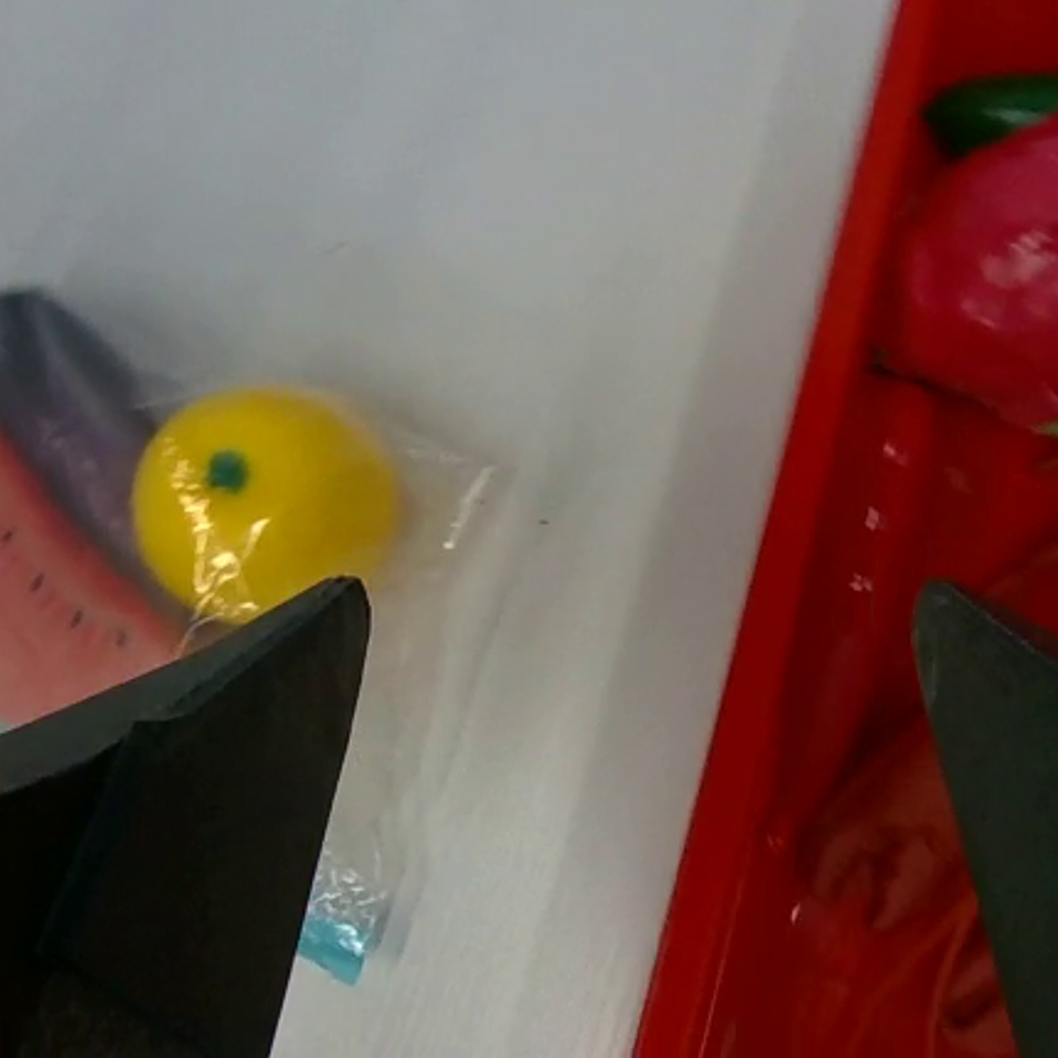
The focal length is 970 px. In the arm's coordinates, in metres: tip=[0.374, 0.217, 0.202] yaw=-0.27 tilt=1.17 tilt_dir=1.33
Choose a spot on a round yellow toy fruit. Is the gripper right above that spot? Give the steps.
Round yellow toy fruit: pixel (269, 498)
Where the gripper would land: (689, 698)
Error right in the picture: about -0.118 m
Error up in the picture: about 0.052 m
Picture right, in the arm's axes = (cos(yaw), sin(yaw)) = (cos(-0.27), sin(-0.27)) = (0.964, -0.267)
Picture up, in the arm's axes = (-sin(yaw), cos(yaw)) = (0.267, 0.964)
Move = error right * picture right + error up * picture up = -0.118 * (0.964, -0.267) + 0.052 * (0.267, 0.964) = (-0.100, 0.082) m
Target = tip + move = (0.374, 0.217) + (-0.100, 0.082) = (0.274, 0.299) m
Length of the move = sqrt((-0.100)^2 + 0.082^2) = 0.129 m
Lined up (within 0.02 m)? 0.129 >= 0.02, so no
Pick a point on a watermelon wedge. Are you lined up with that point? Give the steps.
Watermelon wedge: pixel (23, 613)
Where the gripper would land: (689, 698)
Error right in the picture: about -0.203 m
Error up in the picture: about 0.023 m
Picture right, in the arm's axes = (cos(yaw), sin(yaw)) = (cos(-0.27), sin(-0.27)) = (0.964, -0.267)
Picture up, in the arm's axes = (-sin(yaw), cos(yaw)) = (0.267, 0.964)
Move = error right * picture right + error up * picture up = -0.203 * (0.964, -0.267) + 0.023 * (0.267, 0.964) = (-0.190, 0.076) m
Target = tip + move = (0.374, 0.217) + (-0.190, 0.076) = (0.184, 0.293) m
Length of the move = sqrt((-0.190)^2 + 0.076^2) = 0.205 m
Lined up (within 0.02 m)? 0.205 >= 0.02, so no
